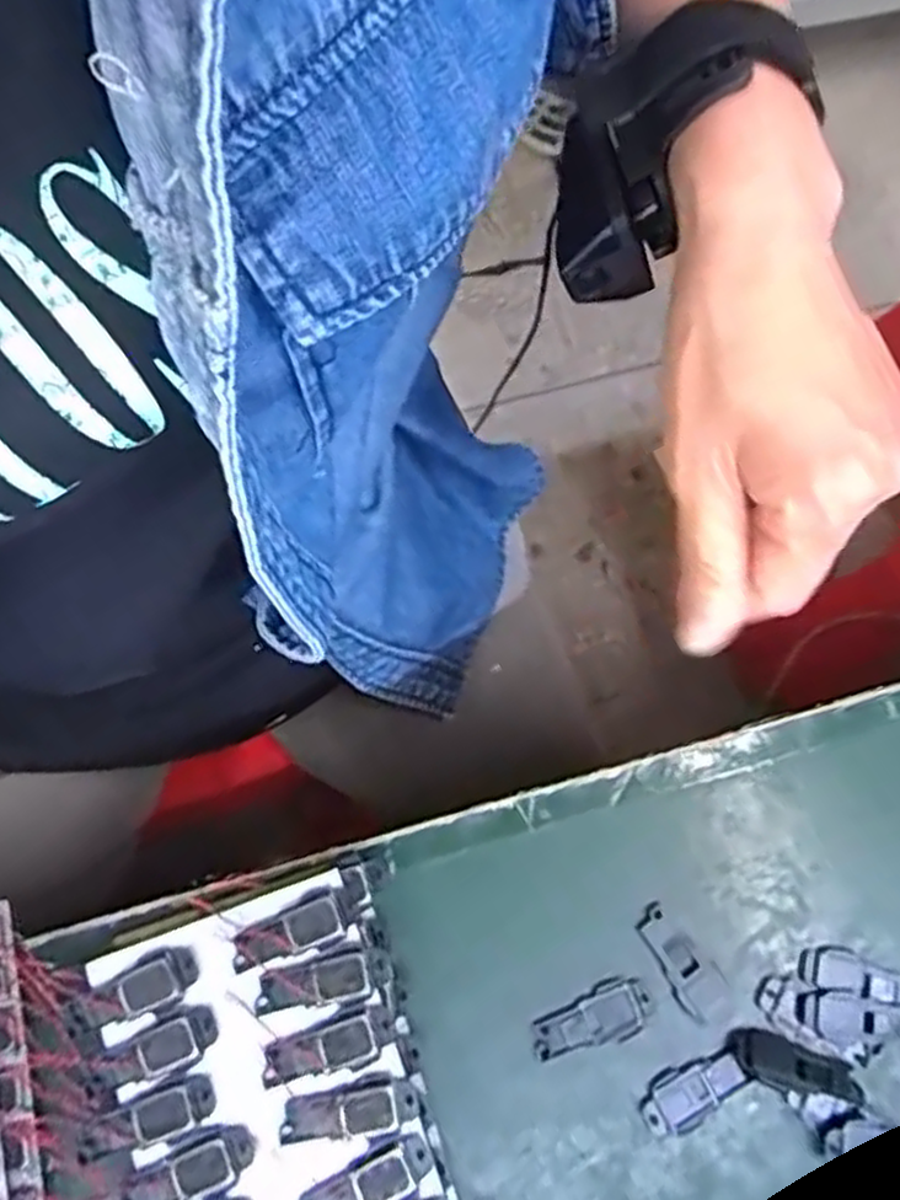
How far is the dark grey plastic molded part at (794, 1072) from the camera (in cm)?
28.1
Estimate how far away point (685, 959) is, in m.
0.29
